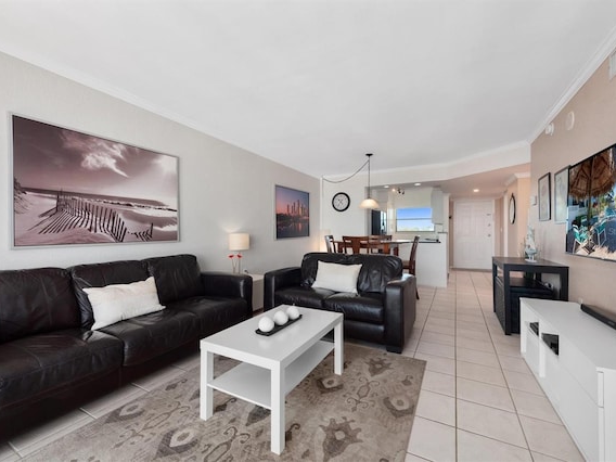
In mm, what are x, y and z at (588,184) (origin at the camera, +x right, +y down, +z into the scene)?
(2096, -347, 2137)

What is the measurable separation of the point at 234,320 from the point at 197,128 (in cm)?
234

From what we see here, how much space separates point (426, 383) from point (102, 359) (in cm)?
221

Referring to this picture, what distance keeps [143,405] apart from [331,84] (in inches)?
112

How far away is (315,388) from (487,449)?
3.36ft

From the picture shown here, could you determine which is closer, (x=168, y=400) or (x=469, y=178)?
(x=168, y=400)

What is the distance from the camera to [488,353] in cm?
260

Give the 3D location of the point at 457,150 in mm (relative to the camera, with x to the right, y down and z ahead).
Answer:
(2372, -1294, 4494)

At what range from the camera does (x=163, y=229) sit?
9.74ft

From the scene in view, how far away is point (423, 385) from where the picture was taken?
80.8 inches

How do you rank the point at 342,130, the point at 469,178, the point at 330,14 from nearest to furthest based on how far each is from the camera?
the point at 330,14 → the point at 342,130 → the point at 469,178

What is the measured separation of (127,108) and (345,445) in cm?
328

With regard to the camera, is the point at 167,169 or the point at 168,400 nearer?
the point at 168,400

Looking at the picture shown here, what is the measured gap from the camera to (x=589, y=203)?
2097mm

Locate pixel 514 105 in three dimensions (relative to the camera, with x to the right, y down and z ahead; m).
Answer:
(2.14, -1.30, 2.94)

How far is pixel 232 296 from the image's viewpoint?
2.86 meters

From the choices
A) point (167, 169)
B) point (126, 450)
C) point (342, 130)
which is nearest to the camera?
point (126, 450)

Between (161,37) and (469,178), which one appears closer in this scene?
(161,37)

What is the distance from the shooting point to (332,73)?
2297 millimetres

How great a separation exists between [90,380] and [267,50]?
2.47 m

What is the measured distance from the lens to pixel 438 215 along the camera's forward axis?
6835 millimetres

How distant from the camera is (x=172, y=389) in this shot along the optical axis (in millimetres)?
1943

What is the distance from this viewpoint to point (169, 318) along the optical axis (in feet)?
6.97
